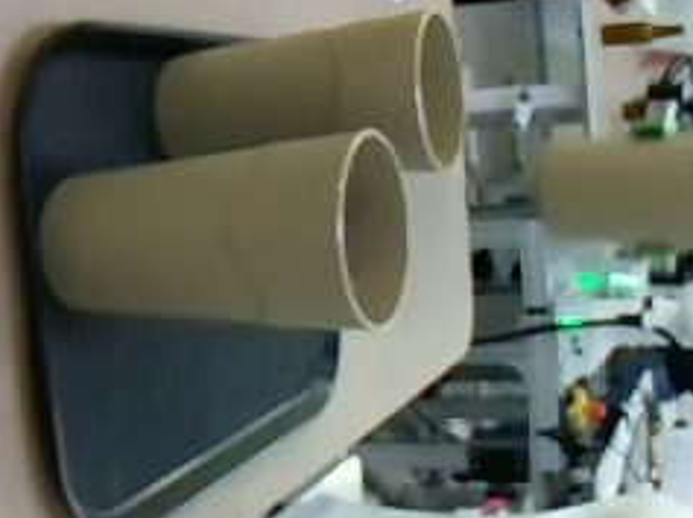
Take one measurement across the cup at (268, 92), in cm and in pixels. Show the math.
True size ≈ 17.0 cm
Endpoints: (156, 92), (460, 92)
Size in the image = 460 - 156 = 304 px
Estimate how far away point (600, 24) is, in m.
2.368
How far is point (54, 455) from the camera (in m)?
0.486
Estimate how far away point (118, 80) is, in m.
0.547
